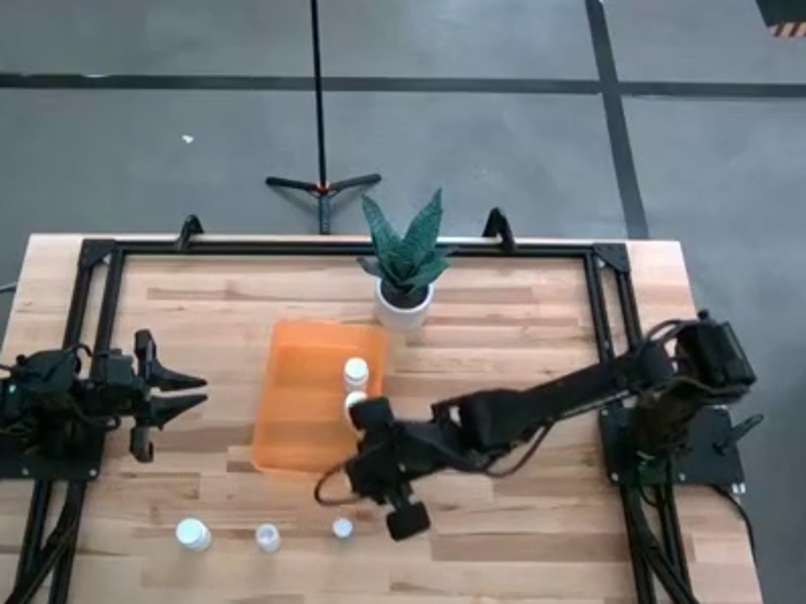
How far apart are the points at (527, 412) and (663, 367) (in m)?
0.143
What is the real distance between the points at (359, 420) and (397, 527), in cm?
14.4
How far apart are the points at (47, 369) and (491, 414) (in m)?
0.536
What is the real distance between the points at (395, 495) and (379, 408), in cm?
11.5
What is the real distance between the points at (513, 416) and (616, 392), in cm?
10.9
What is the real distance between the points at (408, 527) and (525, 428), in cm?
21.3
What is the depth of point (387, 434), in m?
0.724
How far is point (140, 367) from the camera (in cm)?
89.1
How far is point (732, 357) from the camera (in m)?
0.670
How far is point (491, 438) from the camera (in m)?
0.713
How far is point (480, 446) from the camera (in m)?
0.717
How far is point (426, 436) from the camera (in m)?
0.716
